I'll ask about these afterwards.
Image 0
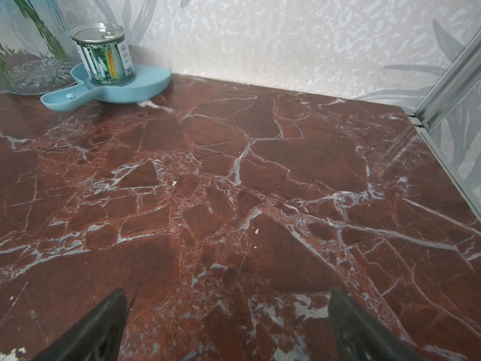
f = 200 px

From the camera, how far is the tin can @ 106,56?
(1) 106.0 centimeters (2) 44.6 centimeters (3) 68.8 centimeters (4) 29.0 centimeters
(4) 29.0 centimeters

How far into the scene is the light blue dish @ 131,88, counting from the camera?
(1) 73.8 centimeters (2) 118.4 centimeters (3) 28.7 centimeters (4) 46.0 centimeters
(3) 28.7 centimeters

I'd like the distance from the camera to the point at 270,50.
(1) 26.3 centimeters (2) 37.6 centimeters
(2) 37.6 centimeters

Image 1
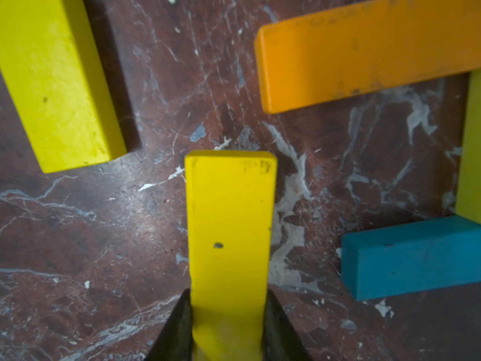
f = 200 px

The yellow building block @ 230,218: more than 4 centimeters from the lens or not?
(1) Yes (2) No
(1) Yes

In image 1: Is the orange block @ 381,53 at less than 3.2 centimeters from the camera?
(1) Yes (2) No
(2) No

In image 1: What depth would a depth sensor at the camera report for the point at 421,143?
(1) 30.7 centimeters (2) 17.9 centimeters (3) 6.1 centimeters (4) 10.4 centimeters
(4) 10.4 centimeters

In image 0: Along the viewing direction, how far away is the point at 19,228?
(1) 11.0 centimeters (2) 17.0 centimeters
(2) 17.0 centimeters

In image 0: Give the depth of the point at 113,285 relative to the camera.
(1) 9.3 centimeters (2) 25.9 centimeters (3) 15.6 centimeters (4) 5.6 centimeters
(3) 15.6 centimeters

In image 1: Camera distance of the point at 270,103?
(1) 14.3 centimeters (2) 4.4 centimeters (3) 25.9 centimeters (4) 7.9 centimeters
(4) 7.9 centimeters

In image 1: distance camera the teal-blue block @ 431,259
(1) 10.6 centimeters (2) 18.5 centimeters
(1) 10.6 centimeters

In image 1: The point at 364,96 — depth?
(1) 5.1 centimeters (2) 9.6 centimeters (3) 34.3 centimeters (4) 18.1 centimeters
(2) 9.6 centimeters

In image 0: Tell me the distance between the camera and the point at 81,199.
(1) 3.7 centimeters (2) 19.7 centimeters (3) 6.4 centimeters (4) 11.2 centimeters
(2) 19.7 centimeters

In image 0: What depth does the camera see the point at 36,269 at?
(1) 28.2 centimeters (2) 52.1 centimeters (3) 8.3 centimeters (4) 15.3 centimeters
(4) 15.3 centimeters

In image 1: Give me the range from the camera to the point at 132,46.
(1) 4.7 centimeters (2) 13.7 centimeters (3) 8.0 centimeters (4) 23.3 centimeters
(3) 8.0 centimeters

